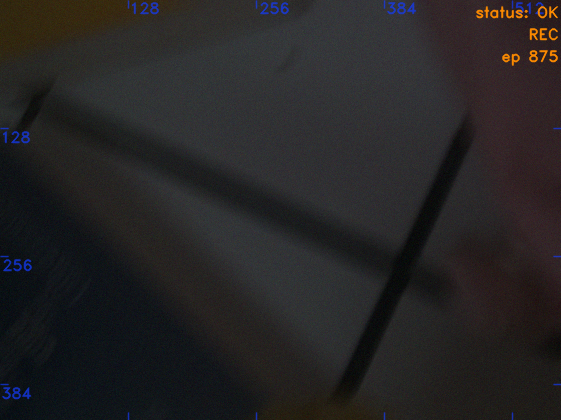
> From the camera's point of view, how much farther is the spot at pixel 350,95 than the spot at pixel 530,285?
approximately 2.1 cm
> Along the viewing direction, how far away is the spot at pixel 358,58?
approximately 14.1 cm
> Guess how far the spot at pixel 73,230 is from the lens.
approximately 13.6 cm
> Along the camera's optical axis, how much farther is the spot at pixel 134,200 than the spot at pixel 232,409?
approximately 2.9 cm
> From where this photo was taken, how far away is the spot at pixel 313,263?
approximately 13.5 cm
